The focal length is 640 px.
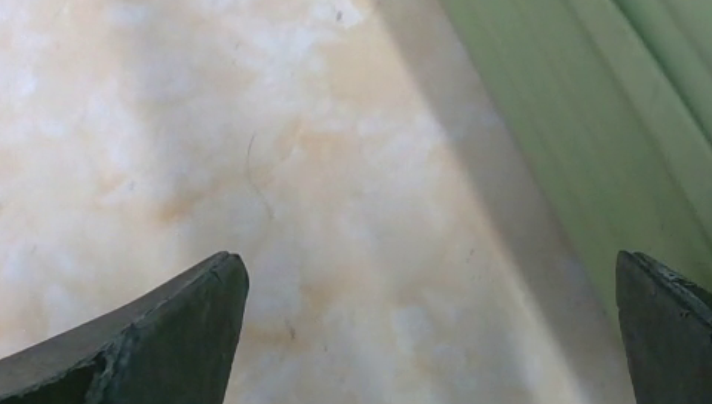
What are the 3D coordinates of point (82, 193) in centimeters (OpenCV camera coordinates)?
(-9.4, -0.3, 23.3)

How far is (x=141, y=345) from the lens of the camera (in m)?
0.10

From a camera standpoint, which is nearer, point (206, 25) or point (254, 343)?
point (254, 343)

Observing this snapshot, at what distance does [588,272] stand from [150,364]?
15.5 centimetres

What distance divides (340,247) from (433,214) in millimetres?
36

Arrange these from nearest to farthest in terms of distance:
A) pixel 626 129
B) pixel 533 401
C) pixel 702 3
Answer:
pixel 702 3 → pixel 626 129 → pixel 533 401

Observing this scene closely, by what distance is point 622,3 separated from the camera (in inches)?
4.85

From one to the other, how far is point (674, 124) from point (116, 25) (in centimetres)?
21.2

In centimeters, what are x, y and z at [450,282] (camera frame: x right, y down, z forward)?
(3.3, 2.8, 22.4)

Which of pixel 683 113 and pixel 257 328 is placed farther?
pixel 257 328

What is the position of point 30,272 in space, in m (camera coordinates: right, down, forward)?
(-0.106, 0.023, 0.223)

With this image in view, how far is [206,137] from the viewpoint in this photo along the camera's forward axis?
0.791 ft

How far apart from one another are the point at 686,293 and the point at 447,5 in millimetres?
175

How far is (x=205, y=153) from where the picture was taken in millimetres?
239

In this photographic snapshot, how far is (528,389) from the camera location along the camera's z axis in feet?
0.69

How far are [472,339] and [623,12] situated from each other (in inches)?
4.99

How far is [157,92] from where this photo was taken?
24.7 centimetres

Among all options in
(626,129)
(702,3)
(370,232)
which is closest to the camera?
(702,3)

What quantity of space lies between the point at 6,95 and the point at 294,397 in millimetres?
151

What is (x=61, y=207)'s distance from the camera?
0.23 metres

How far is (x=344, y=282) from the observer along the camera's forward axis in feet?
0.73

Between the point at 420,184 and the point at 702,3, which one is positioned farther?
the point at 420,184

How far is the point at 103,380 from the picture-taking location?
0.09 m
